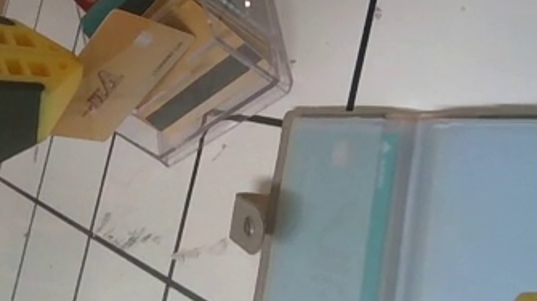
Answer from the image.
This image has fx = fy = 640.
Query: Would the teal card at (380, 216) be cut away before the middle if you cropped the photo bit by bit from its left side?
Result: no
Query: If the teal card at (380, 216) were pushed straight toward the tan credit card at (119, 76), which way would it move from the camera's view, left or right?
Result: left
